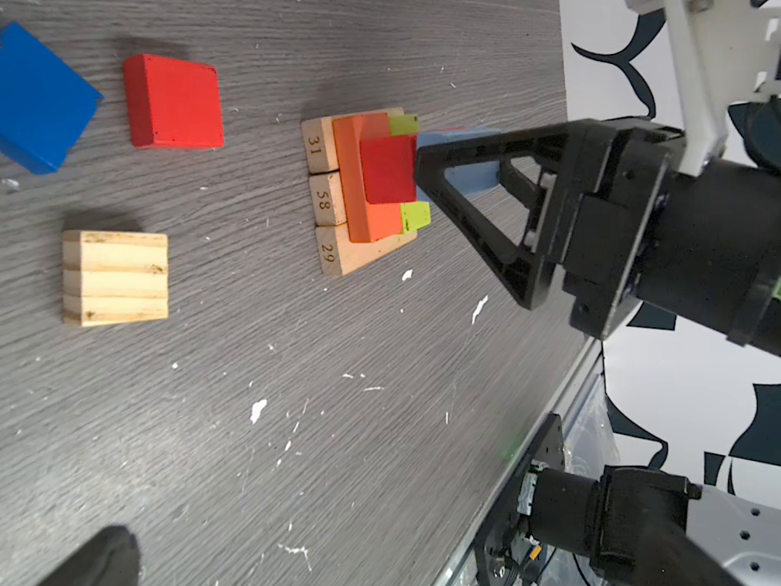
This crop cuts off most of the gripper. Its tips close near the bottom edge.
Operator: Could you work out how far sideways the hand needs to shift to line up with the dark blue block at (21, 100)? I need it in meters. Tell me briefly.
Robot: 0.102 m to the left, more or less.
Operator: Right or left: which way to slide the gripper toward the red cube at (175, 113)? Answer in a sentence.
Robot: That's left.
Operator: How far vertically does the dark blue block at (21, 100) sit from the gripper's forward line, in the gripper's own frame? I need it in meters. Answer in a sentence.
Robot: The dark blue block at (21, 100) is 0.059 m up.
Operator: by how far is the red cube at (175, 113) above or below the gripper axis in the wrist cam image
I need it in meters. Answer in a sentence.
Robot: That's 0.048 m up, gripper frame.
